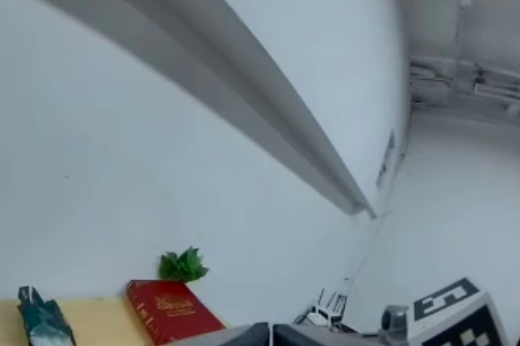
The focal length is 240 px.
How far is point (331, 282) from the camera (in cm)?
248.4
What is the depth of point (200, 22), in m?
0.490
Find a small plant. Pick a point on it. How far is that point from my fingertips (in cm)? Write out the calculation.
Where the fingertips would meet: at (287, 316), depth ≈ 11.0 cm
Small plant: at (185, 268), depth ≈ 72.2 cm
Forward = object depth - fingertip depth = 72.2 - 11.0 = 61.2 cm
Right of the fingertips ≈ -28.2 cm
Down from the fingertips ≈ 14.0 cm
Straight-line distance = √(forward² + right² + down²) = √(61.2² + (-28.2)² + 14.0²) = 68.8 cm
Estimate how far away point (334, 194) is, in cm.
173.6
